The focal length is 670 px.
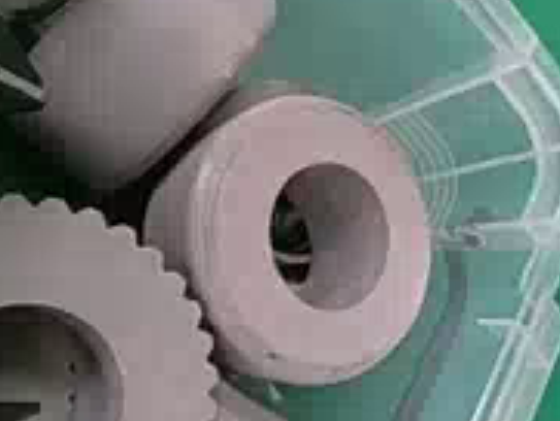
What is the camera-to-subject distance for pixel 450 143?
278 millimetres

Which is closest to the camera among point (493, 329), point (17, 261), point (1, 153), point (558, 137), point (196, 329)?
point (17, 261)

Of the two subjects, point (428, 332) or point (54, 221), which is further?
point (428, 332)

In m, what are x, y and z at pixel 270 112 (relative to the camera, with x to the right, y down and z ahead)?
(-0.003, -0.031, 0.219)

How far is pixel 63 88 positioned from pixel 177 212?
0.163ft

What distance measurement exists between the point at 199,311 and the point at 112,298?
0.03 m

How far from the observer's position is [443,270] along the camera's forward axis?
10.46 inches

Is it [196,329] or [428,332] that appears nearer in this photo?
[196,329]

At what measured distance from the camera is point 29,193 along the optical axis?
27.6cm

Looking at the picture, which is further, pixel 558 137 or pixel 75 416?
pixel 558 137

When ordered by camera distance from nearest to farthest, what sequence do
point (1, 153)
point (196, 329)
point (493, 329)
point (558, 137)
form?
point (196, 329) → point (493, 329) → point (558, 137) → point (1, 153)

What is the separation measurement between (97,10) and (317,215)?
113 millimetres

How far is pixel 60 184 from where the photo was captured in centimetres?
28.2

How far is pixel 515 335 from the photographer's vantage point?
0.21m

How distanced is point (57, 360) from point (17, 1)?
0.10 metres

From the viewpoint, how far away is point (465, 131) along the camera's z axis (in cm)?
26.9

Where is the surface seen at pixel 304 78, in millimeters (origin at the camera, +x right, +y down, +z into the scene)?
(11, -57, 295)

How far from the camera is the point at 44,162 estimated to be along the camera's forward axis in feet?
0.91

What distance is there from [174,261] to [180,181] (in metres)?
0.03

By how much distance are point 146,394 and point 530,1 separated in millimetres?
403

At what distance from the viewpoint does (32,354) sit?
20.9cm

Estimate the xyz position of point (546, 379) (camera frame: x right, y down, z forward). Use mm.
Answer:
(93, 59, 223)

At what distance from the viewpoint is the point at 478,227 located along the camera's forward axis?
262 mm
